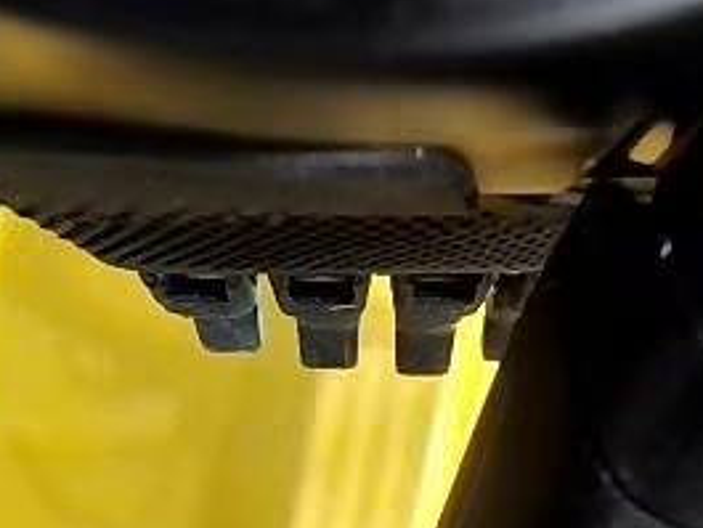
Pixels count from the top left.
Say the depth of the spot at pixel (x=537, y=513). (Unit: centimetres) Its depth is about 6.2 centimetres.
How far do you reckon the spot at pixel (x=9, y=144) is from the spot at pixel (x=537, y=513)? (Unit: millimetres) About 50 millimetres.
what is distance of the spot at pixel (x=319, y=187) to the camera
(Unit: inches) The spot at pixel (x=319, y=187) sits about 2.6 inches away.
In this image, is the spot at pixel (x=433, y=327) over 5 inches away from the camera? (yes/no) Yes
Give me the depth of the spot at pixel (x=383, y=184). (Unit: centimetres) Close to 6.6 centimetres.
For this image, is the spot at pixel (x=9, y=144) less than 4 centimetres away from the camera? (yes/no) No
